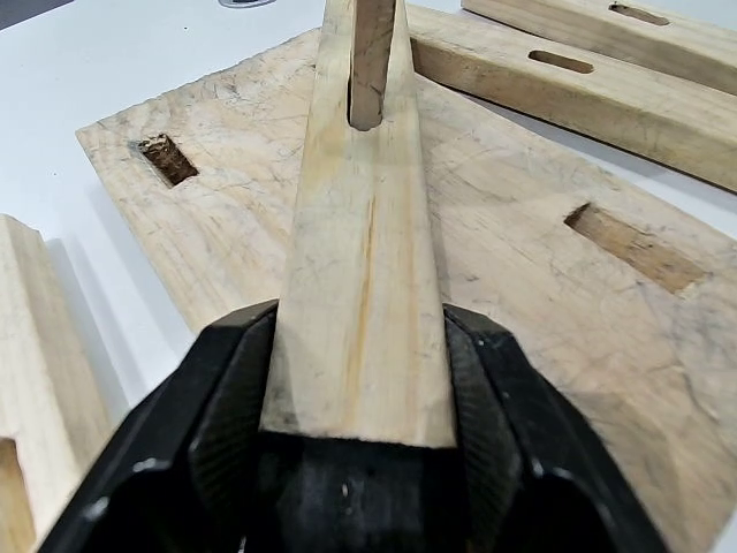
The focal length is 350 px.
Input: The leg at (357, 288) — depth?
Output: 3.4 in.
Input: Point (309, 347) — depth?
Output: 3.1 in.
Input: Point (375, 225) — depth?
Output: 3.8 in.
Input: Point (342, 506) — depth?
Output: 2.6 in.
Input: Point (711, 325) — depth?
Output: 4.5 in.
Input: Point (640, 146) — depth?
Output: 6.0 in.
